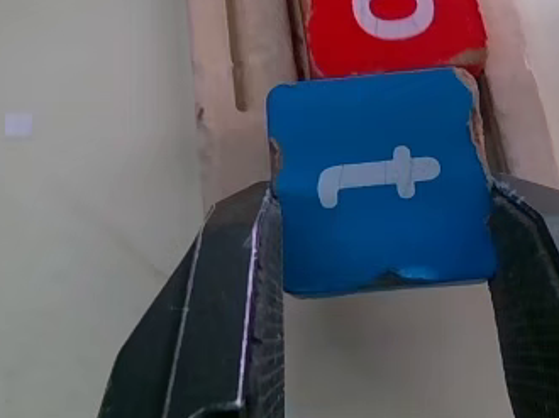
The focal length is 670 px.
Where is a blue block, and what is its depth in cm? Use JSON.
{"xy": [381, 181], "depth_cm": 9.8}
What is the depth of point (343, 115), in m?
0.10
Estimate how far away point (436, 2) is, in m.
0.12
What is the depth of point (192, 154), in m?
0.12
